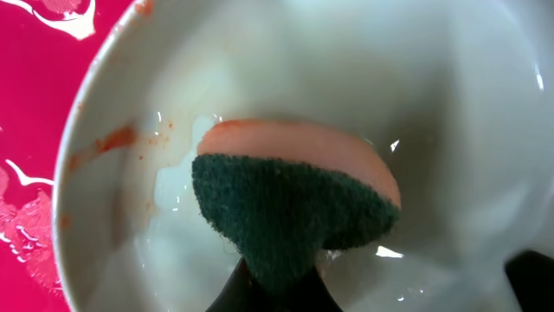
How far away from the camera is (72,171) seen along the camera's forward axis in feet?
0.24

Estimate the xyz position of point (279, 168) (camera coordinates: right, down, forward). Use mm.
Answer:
(0, 3, 69)

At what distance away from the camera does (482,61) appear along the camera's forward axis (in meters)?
0.09

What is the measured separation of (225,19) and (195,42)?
0.01m

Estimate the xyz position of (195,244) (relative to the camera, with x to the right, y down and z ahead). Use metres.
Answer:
(-0.029, 0.030, 0.097)

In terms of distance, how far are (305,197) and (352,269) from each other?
0.195 feet

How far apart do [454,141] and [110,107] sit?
11.2 cm

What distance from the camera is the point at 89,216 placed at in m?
0.08

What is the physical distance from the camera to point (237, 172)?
2.75 inches

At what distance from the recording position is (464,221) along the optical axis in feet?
0.37

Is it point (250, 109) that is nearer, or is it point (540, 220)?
point (250, 109)

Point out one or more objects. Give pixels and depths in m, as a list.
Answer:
- green-and-orange sponge (294, 204): 0.070 m

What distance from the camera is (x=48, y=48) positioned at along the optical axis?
0.232 feet

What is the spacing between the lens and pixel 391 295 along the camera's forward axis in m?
0.12

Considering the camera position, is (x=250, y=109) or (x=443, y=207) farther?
(x=443, y=207)

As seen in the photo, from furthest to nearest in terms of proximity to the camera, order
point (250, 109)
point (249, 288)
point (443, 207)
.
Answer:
point (443, 207) → point (250, 109) → point (249, 288)

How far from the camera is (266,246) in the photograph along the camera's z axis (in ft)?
0.23

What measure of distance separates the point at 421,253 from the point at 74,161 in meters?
0.13
